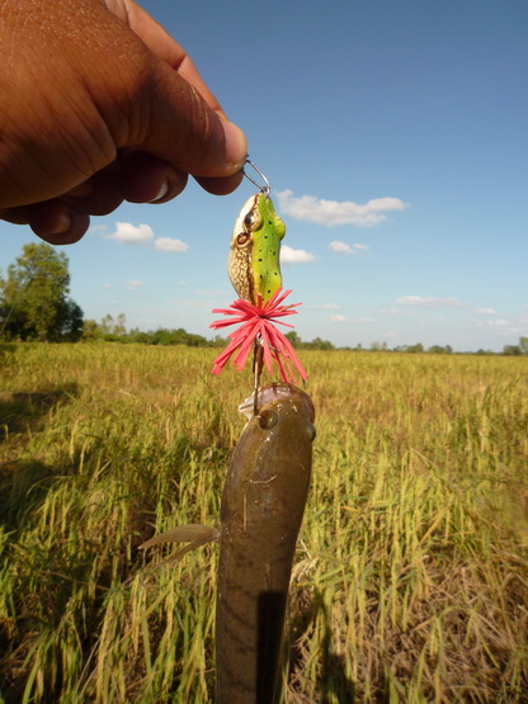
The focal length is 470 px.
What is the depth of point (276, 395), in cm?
20.8
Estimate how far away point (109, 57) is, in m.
0.19
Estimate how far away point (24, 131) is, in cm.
19.4
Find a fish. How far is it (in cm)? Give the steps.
Pixel: (258, 539)
Edge pixels: (235, 702), (278, 382)
Size in the image = √((278 − 235)² + (702 − 382)²) = 323 px
Actual size ≈ 13.8 cm
Distance from the camera = focal length × actual size ÷ size in the image = 470 × 13.8 ÷ 323 = 20.1 cm
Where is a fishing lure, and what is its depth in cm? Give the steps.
Pixel: (259, 292)
Edge pixels: (249, 160), (257, 388)
Size in the image = √((257 − 249)² + (388 − 160)²) = 228 px
Actual size ≈ 9.4 cm
Distance from the camera = focal length × actual size ÷ size in the image = 470 × 9.4 ÷ 228 = 19.4 cm
